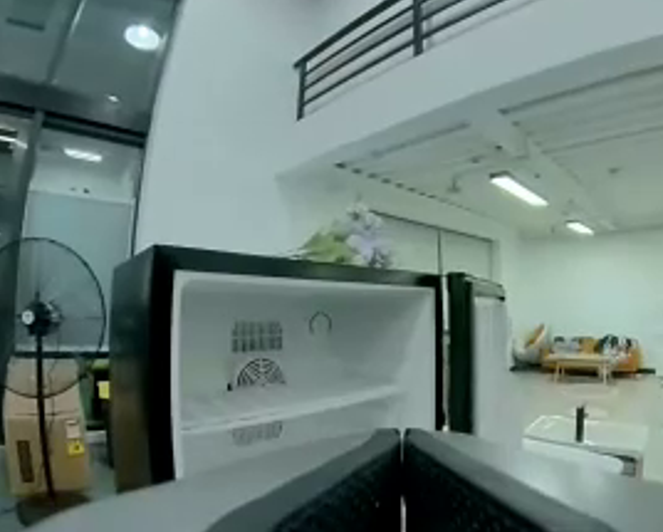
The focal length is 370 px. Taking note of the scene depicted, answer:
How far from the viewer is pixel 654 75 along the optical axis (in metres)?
1.737

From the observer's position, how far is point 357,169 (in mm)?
4110

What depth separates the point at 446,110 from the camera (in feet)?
7.221

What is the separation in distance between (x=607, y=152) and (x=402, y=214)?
2.566 metres

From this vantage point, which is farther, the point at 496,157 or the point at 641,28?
the point at 496,157

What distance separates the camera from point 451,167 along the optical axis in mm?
3793

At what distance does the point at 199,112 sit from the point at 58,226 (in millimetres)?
1549

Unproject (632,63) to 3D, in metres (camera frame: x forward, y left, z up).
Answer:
(1.385, -1.522, 1.054)

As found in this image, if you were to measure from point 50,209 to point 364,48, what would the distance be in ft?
9.704

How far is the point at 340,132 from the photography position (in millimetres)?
2965

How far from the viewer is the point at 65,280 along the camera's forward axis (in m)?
2.715

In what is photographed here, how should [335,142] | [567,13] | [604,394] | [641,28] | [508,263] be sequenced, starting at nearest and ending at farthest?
1. [641,28]
2. [567,13]
3. [335,142]
4. [604,394]
5. [508,263]

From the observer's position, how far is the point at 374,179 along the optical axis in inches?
174.97

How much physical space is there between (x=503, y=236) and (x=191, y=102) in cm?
550.2

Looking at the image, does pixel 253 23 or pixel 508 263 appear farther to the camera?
pixel 508 263

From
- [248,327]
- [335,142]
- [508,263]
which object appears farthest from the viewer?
[508,263]

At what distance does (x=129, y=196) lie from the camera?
313.2 cm

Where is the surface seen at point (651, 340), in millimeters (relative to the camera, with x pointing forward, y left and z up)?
(4694, -5116, -1310)

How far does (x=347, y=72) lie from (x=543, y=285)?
5322 millimetres

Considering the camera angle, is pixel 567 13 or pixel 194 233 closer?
pixel 567 13

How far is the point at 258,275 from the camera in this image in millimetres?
404

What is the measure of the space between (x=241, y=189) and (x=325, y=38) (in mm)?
1895

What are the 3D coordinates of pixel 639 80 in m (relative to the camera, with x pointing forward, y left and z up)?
(1.831, -2.054, 1.265)
